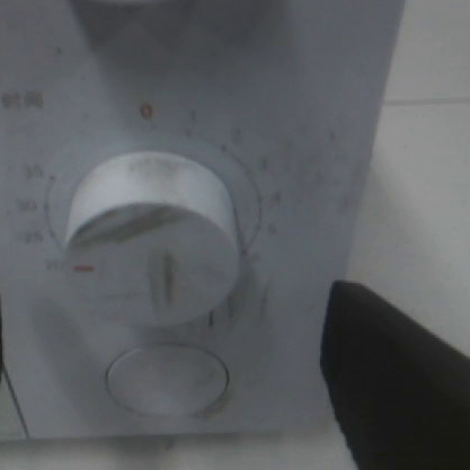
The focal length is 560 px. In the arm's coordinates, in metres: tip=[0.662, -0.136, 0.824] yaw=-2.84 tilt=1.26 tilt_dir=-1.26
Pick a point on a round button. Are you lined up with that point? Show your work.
Round button: at (168, 379)
Going straight down, the gripper lands at: (162, 324)
Offset right in the image ≈ 0.001 m
Offset up in the image ≈ 0.017 m (measured in the arm's xy plane; from this camera angle, the point appears below the landing spot)
Image right, in the arm's axes = (cos(yaw), sin(yaw)) = (cos(-2.84), sin(-2.84)) = (-0.955, -0.297)
Image up, in the arm's axes = (-sin(yaw), cos(yaw)) = (0.297, -0.955)
Move = offset right × image right + offset up × image up = 0.001 × (-0.955, -0.297) + 0.017 × (0.297, -0.955) = (0.004, -0.017) m
Goal = tip + move = (0.662, -0.136) + (0.004, -0.017) = (0.666, -0.153) m
Distance to move = √(0.004² + (-0.017)²) = 0.017 m
Lined up (within 0.02 m)? 0.017 < 0.02, so yes
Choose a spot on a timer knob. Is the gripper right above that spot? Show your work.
Timer knob: at (149, 239)
Going straight down, the gripper lands at: (162, 324)
Offset right in the image ≈ -0.002 m
Offset up in the image ≈ 0.005 m
Image right, in the arm's axes = (cos(yaw), sin(yaw)) = (cos(-2.84), sin(-2.84)) = (-0.955, -0.297)
Image up, in the arm's axes = (-sin(yaw), cos(yaw)) = (0.297, -0.955)
Move = offset right × image right + offset up × image up = -0.002 × (-0.955, -0.297) + 0.005 × (0.297, -0.955) = (0.003, -0.004) m
Goal = tip + move = (0.662, -0.136) + (0.003, -0.004) = (0.665, -0.140) m
Distance to move = √(0.003² + (-0.004)²) = 0.005 m
Lined up (within 0.02 m)? 0.005 < 0.02, so yes
